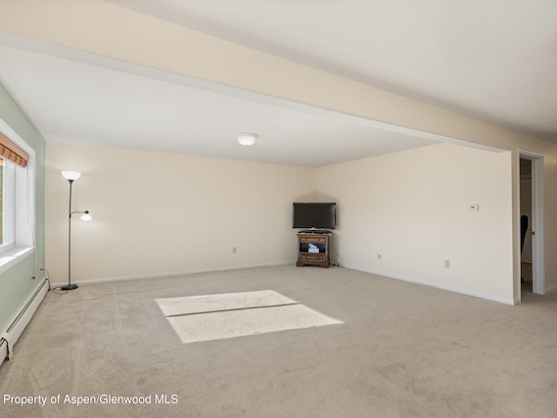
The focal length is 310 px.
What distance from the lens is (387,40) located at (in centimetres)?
190

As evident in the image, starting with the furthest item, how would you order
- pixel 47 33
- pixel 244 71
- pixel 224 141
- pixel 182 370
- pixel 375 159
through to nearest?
pixel 375 159, pixel 224 141, pixel 182 370, pixel 244 71, pixel 47 33

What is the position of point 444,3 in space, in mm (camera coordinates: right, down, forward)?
(840, -1038, 1563)

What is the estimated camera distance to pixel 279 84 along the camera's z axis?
2.08 meters

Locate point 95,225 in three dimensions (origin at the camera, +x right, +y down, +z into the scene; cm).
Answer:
(-303, 27, 509)

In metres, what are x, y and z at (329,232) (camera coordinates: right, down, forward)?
(1.13, 0.52, 6.85)

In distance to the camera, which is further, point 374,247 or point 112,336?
point 374,247

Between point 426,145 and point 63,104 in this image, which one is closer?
point 63,104

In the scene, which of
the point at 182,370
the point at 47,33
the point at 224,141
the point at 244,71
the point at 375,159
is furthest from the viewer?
the point at 375,159

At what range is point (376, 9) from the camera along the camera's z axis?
1606 mm

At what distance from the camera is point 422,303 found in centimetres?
401

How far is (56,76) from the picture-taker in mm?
2462

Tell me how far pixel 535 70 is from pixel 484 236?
265cm

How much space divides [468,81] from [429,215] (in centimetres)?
292

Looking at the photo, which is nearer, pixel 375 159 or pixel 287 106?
pixel 287 106

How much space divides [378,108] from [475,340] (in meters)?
2.32

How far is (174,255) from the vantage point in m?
5.73

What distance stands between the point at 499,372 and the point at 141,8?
335 cm

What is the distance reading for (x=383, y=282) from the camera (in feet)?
17.1

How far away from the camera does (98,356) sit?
8.30 feet

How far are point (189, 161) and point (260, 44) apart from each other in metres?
4.23

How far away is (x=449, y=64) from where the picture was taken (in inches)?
86.7

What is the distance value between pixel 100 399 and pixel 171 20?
2340 mm
